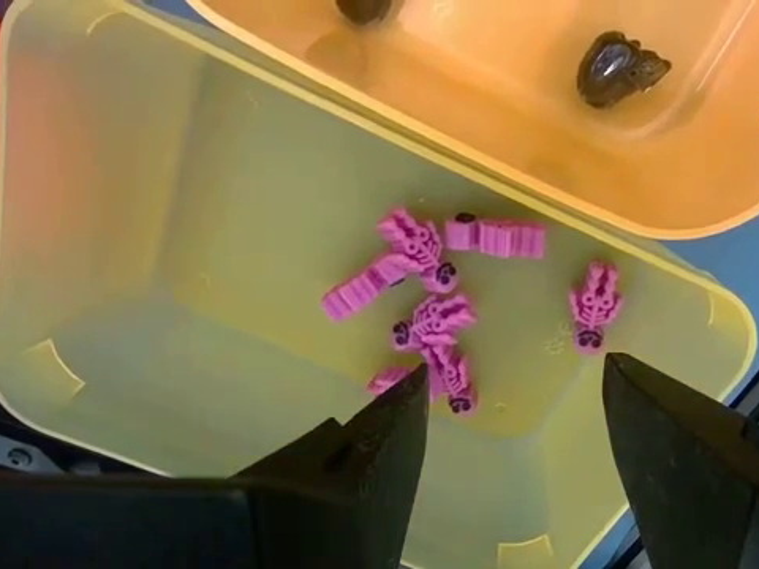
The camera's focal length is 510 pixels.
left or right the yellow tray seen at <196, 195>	left
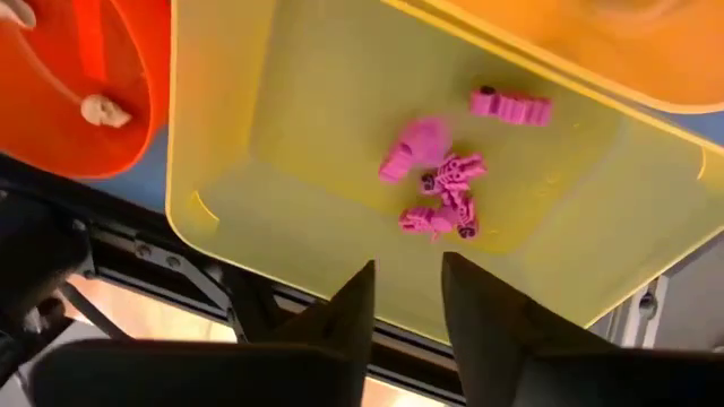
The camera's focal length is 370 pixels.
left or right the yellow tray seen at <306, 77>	left
